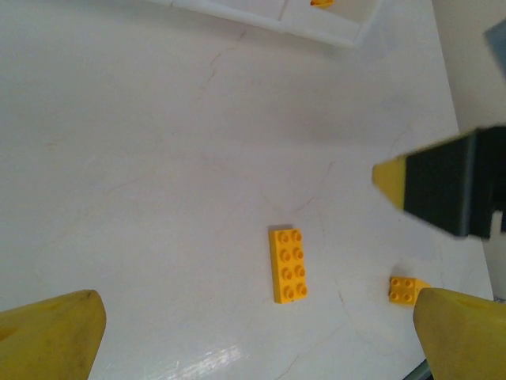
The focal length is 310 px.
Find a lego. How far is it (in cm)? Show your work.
Location: (287, 251)
Edge pixels: (285, 229), (291, 302)
Size in pixels = sqrt((291 - 285)**2 + (302 - 229)**2) = 73 px
True size ~ 6.3 cm
Depth = focal length * true size / size in pixels = 310 * 6.3 / 73 = 26.8 cm
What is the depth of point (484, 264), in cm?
57.9
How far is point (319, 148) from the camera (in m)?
0.345
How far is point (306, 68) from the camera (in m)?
0.355
